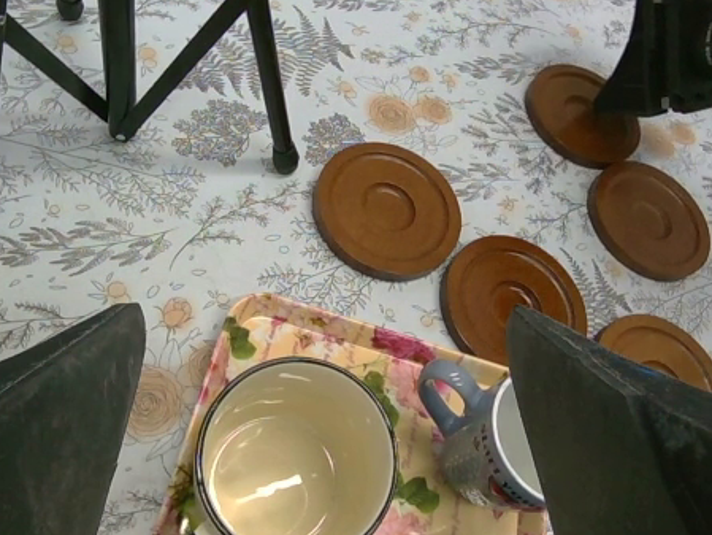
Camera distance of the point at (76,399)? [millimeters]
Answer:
Around 109 mm
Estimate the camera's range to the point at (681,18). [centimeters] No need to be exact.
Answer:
Around 45 cm
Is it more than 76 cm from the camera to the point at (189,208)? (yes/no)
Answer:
No
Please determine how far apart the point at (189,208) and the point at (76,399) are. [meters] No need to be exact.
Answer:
Around 0.31 m
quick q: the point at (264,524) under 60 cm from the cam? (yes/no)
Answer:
Yes
